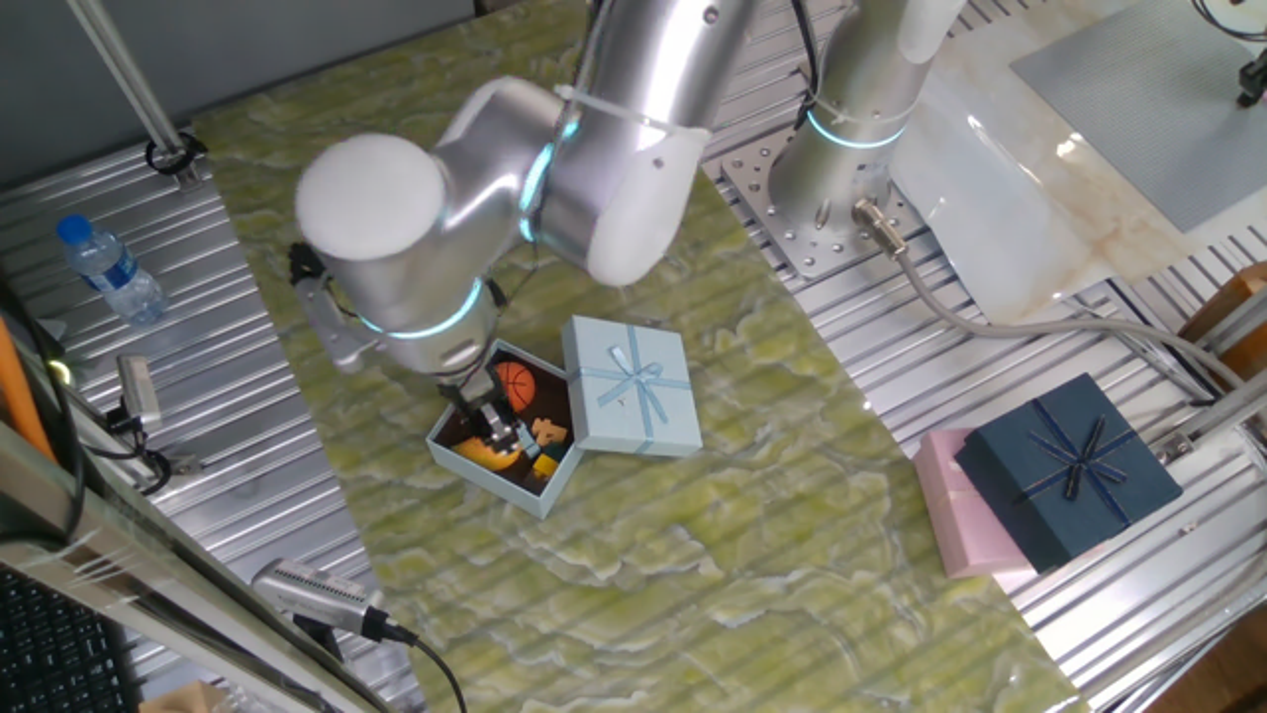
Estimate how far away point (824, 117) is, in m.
1.074
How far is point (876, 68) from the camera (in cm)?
97.8
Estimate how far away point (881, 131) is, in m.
1.063
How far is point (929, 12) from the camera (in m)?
0.887
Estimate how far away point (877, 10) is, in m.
0.919
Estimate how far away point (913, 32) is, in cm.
91.5
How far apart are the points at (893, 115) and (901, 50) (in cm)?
10.7
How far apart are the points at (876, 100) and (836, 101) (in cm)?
4.7
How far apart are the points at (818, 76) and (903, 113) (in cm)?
10.7
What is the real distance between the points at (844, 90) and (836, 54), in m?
0.040
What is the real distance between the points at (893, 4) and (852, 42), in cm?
8.4
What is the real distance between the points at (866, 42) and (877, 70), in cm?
3.4
